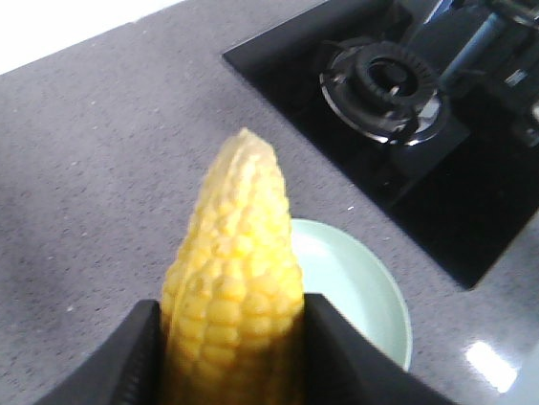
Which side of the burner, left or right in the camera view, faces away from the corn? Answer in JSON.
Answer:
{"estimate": "right"}
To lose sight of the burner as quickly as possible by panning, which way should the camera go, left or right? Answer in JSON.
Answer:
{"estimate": "left"}
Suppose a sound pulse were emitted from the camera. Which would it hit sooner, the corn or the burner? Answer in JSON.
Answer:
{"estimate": "the corn"}
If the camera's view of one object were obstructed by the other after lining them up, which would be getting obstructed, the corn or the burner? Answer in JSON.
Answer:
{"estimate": "the burner"}
